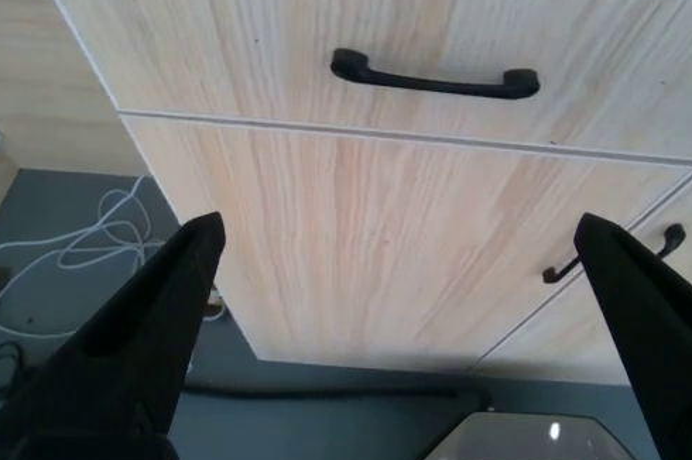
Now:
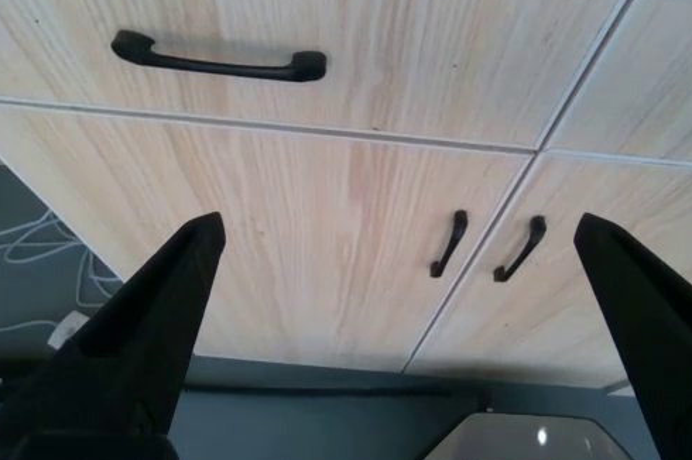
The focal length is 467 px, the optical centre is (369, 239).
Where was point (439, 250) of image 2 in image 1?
[566, 257]
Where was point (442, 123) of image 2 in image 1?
[624, 137]
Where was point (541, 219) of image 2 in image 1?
[680, 228]
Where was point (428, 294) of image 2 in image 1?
[529, 299]
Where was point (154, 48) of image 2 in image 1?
[370, 65]
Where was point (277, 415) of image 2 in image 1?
[339, 418]
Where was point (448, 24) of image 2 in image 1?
[678, 44]
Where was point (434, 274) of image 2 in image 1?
[548, 280]
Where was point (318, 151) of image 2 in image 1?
[485, 164]
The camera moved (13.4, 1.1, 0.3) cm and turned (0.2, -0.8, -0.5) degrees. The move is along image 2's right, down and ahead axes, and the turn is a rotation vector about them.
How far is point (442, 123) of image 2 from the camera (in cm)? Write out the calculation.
In image 1: (624, 137)
Lens distortion: small
Corrected for the turn = (624, 137) rotated by (-0.2, 0.8, 0.5) degrees = (633, 140)
Shift in x = 633 − 442 = 191 px
Pixels from centre = 633 − 369 = 264 px
Depth = (focal length × move right − pixels from centre × move ahead) ÷ shift = (467 × 13.4 − 264 × 0.3) ÷ 191 = (6257.8 − 79.2) ÷ 191 = 6178.6 ÷ 191 = 32.3 cm
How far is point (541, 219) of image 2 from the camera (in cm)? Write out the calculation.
In image 1: (680, 228)
Lens distortion: small
Corrected for the turn = (680, 228) rotated by (-0.2, 0.8, 0.5) degrees = (690, 232)
Shift in x = 690 − 541 = 149 px
Pixels from centre = 690 − 369 = 321 px
Depth = (focal length × move right − pixels from centre × move ahead) ÷ shift = (467 × 13.4 − 321 × 0.3) ÷ 149 = (6257.8 − 96.3) ÷ 149 = 6161.5 ÷ 149 = 41.4 cm
